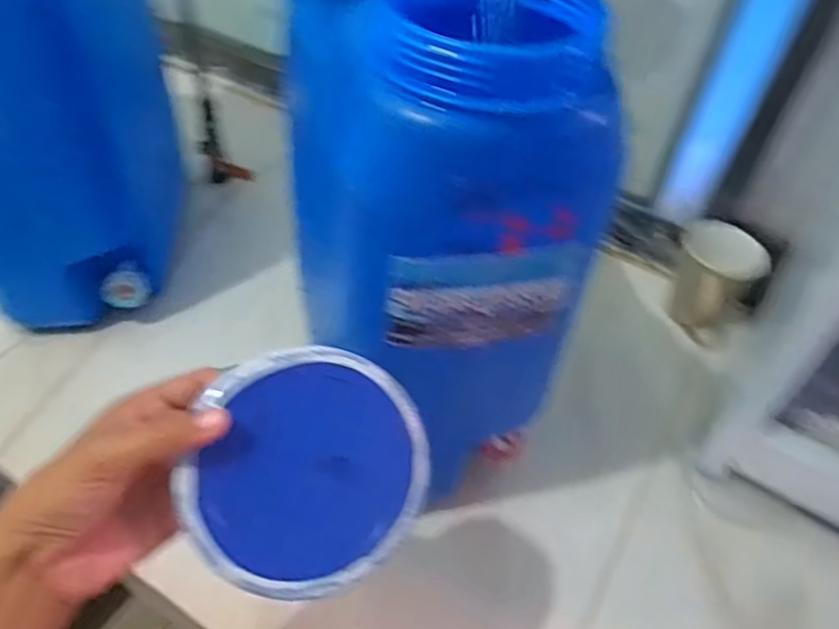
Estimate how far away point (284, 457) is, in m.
0.31
